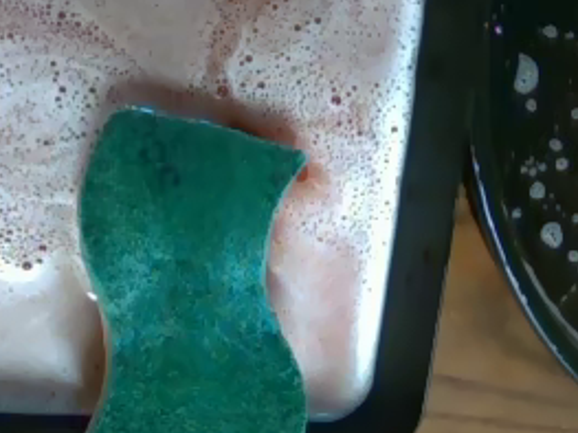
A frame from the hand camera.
Of the surface at column 304, row 214 and the green sponge at column 192, row 306, the camera is closer to the green sponge at column 192, row 306.
The tray floor at column 154, row 12 and the green sponge at column 192, row 306 are 0.101 metres apart.
Of the surface at column 478, row 194 and the tray floor at column 154, row 12, the one nearer the lens is the tray floor at column 154, row 12.
The camera is separated from the surface at column 330, row 56 by 0.260 metres.
The surface at column 198, row 258 sits 0.225 metres from the camera.
The surface at column 293, row 27 has a depth from the camera of 0.255 metres.
